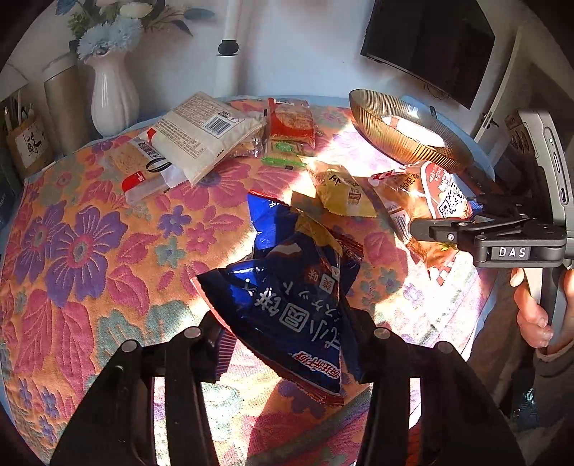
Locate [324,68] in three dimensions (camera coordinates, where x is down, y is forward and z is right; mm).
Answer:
(-448, 460, 98)

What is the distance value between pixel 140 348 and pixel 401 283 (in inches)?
8.17

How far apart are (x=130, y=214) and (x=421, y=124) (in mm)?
579

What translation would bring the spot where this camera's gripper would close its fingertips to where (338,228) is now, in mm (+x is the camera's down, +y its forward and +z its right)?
(-42, 86, 51)

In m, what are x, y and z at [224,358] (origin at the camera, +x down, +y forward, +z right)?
(0.051, 0.080, -0.026)

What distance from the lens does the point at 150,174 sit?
0.19 meters

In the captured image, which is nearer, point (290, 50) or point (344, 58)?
point (290, 50)

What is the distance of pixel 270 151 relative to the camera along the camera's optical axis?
0.817 ft

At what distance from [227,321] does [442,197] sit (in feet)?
0.56

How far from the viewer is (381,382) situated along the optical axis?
50mm

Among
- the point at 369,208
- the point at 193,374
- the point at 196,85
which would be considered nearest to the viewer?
the point at 193,374

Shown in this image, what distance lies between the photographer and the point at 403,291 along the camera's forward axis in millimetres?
182

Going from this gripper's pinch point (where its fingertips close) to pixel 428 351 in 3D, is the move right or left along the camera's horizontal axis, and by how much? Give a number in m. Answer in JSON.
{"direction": "right", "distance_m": 0.054}

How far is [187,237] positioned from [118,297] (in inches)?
3.24

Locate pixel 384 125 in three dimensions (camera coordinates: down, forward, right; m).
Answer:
(-0.160, 0.269, 0.140)

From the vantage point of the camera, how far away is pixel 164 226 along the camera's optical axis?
184 millimetres

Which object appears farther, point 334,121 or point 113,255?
point 334,121

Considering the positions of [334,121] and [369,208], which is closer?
[369,208]

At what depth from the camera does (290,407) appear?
114 mm

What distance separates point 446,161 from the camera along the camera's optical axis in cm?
25.1

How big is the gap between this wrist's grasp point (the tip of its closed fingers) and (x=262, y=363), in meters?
0.05

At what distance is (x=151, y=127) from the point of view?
0.701 feet

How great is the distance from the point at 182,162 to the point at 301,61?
1.458 feet

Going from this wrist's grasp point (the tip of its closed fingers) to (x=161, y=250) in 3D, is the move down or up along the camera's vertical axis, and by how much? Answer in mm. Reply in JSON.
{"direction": "up", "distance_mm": 23}

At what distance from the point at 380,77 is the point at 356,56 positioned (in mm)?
142

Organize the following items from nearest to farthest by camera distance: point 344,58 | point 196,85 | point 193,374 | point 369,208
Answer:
point 193,374, point 369,208, point 196,85, point 344,58

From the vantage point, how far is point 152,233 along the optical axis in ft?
0.58
